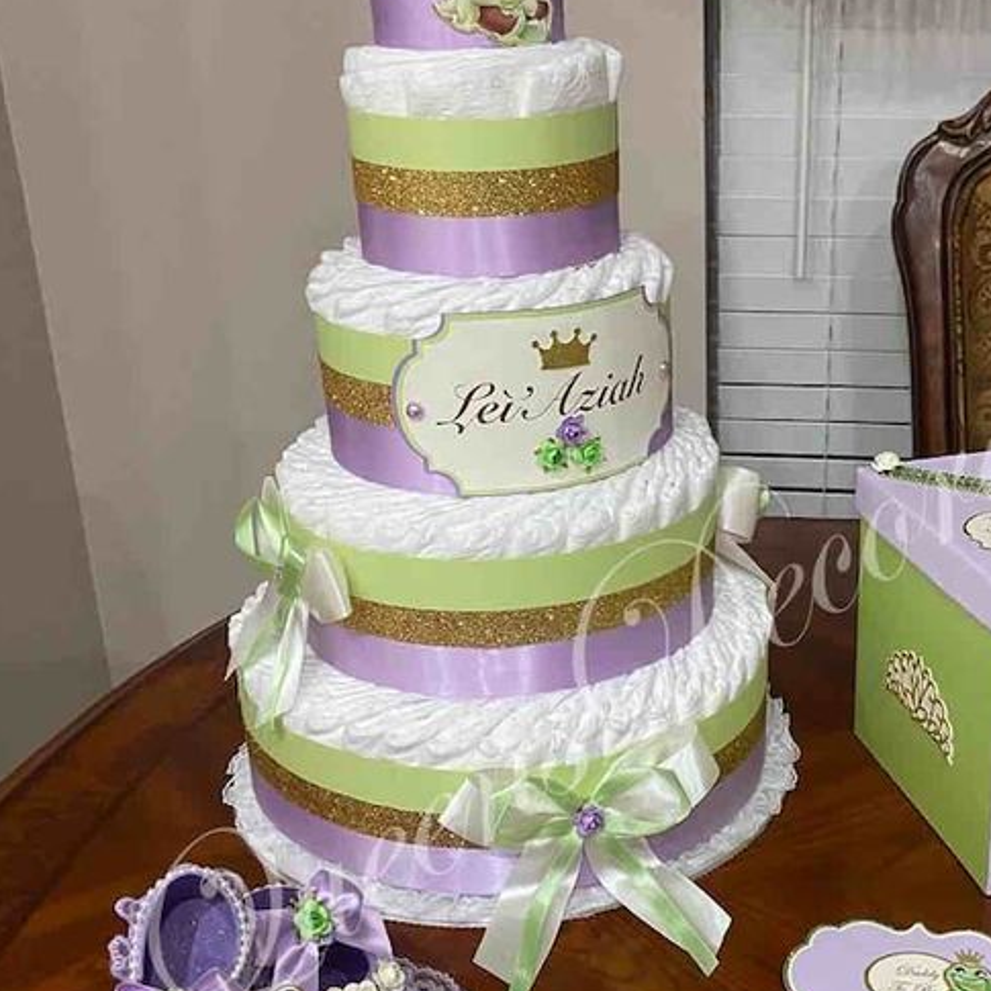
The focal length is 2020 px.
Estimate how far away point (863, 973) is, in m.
1.183
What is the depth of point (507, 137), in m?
1.220
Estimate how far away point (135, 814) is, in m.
1.335
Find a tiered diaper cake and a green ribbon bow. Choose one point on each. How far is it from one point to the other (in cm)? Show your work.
Tiered diaper cake: at (495, 436), depth ≈ 124.6 cm
Green ribbon bow: at (282, 597), depth ≈ 130.0 cm
Gap across the image ≈ 17.4 cm
Depth gap = 130.0 − 124.6 = 5.4 cm
Distance = √(gap across the image² + depth gap²) = √(17.4² + 5.4²) = 18.2 cm
